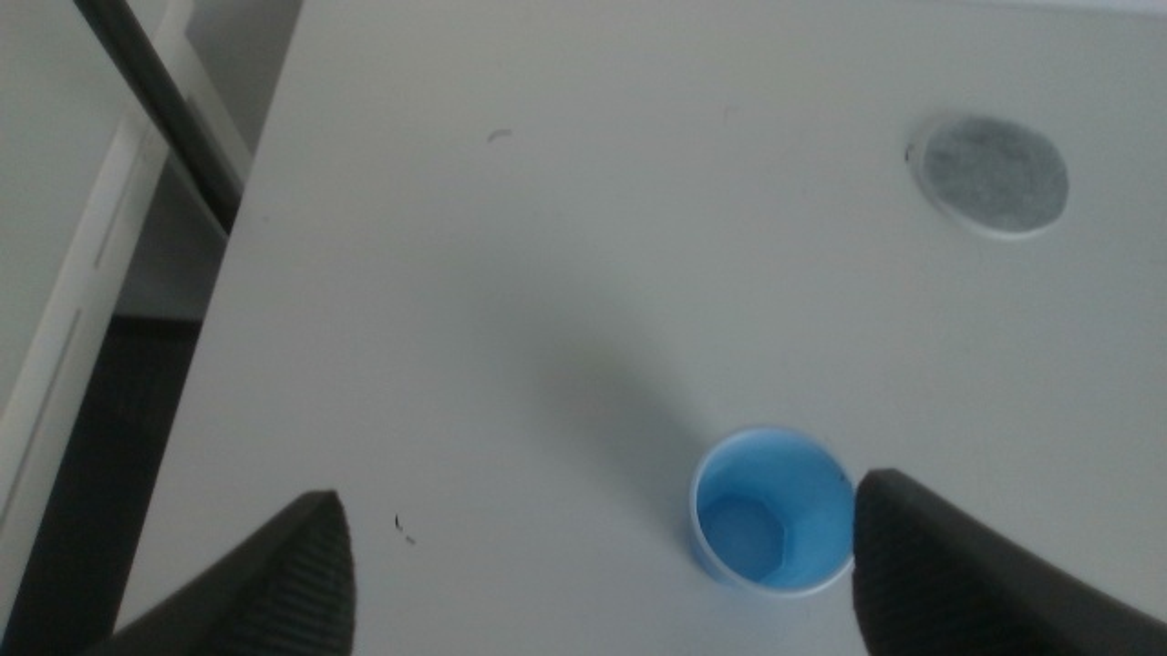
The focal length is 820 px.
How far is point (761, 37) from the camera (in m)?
0.557
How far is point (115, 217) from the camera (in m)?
0.505
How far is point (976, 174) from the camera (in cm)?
50.3
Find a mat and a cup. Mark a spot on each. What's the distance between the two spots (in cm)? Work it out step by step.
Mat: pixel (992, 177), depth: about 50.2 cm
Cup: pixel (772, 511), depth: about 40.5 cm
Gap across the image: about 23.8 cm
Depth gap = 50.2 - 40.5 = 9.7 cm
Total distance = sqrt(gap across the image^2 + depth gap^2) = sqrt(23.8^2 + 9.7^2) = 25.7 cm
